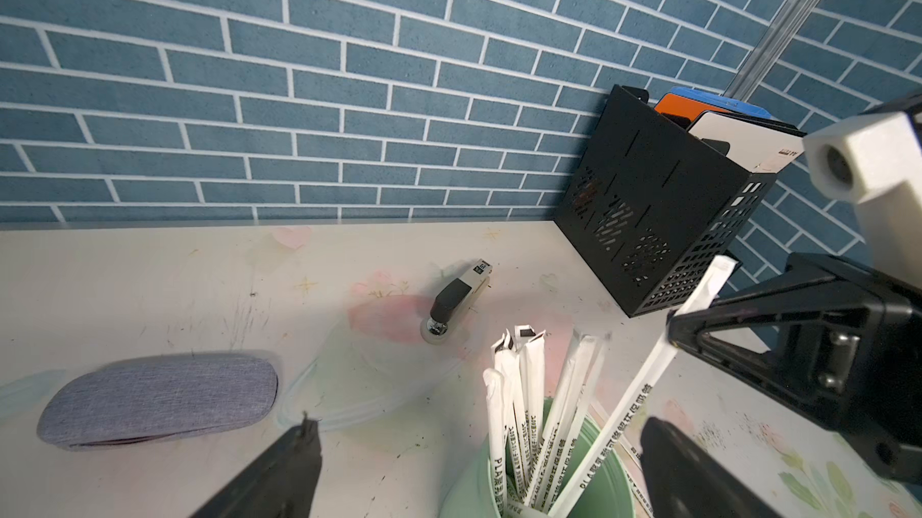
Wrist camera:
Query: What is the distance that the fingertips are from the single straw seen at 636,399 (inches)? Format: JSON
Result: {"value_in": 5.9}
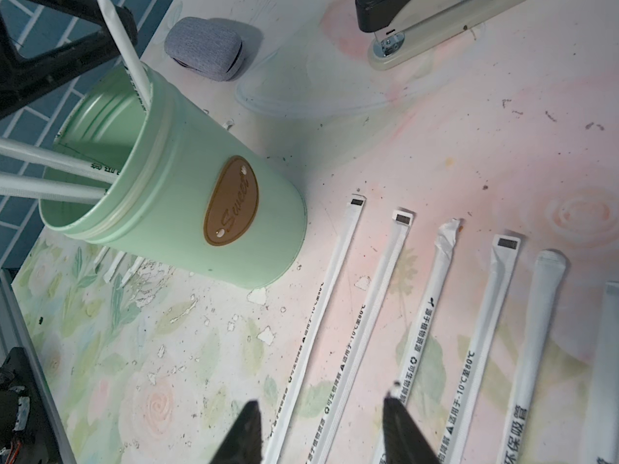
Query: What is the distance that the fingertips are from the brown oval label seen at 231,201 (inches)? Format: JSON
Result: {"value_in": 5.8}
